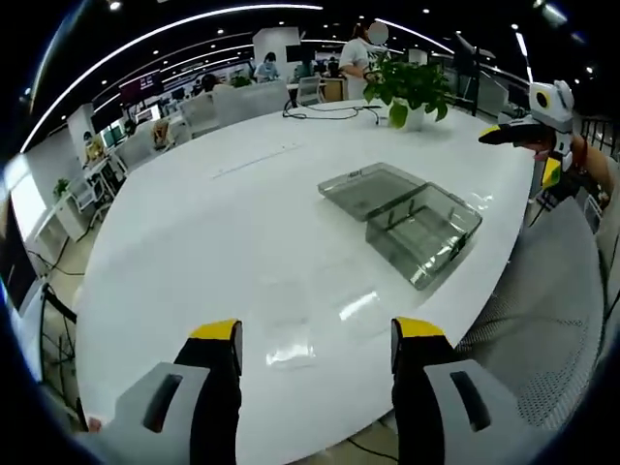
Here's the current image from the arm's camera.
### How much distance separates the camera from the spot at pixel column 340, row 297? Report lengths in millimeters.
228 mm

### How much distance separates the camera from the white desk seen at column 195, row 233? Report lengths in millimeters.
325 mm

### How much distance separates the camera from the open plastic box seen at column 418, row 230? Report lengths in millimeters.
293 mm

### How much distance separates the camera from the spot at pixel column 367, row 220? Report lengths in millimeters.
256 mm

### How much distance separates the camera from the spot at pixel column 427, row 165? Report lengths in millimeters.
448 mm

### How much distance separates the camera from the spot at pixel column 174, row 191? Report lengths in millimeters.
455 mm

